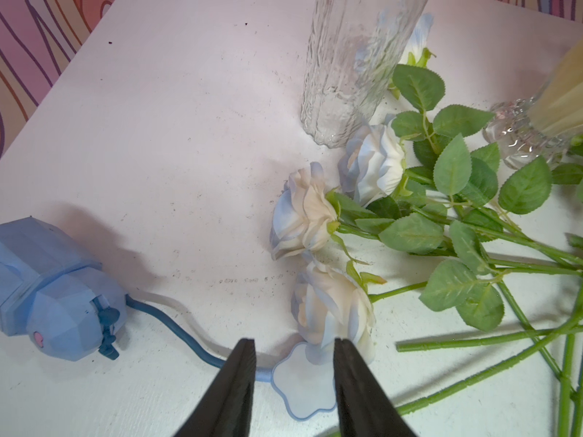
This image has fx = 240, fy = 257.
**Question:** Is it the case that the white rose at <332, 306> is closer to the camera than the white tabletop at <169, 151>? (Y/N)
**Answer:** Y.

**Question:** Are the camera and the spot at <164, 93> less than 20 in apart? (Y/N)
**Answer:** Y.

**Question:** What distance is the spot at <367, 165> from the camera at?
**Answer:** 8.2 in.

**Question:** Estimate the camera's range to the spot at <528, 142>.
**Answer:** 10.3 in.

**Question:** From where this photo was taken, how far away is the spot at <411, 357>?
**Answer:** 8.2 in.

